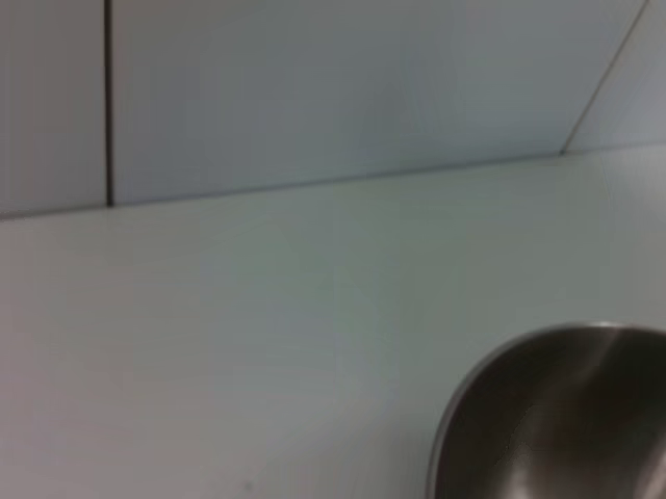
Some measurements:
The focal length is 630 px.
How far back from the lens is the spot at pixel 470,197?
497 mm
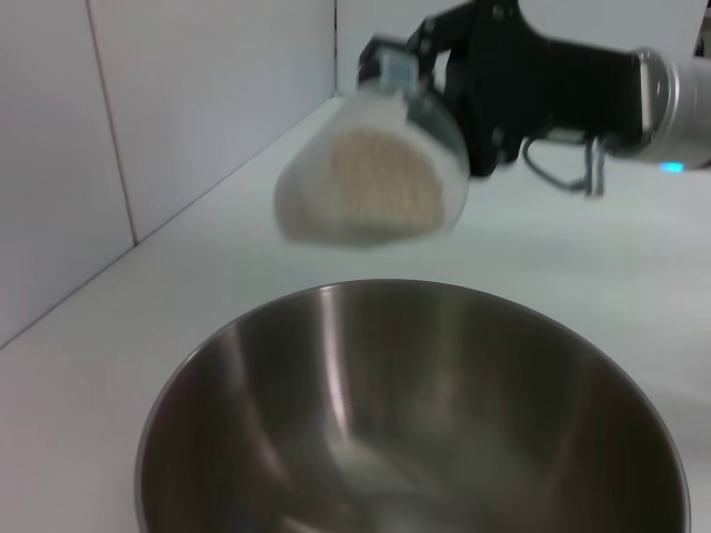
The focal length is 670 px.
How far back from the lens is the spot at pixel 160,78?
543 mm
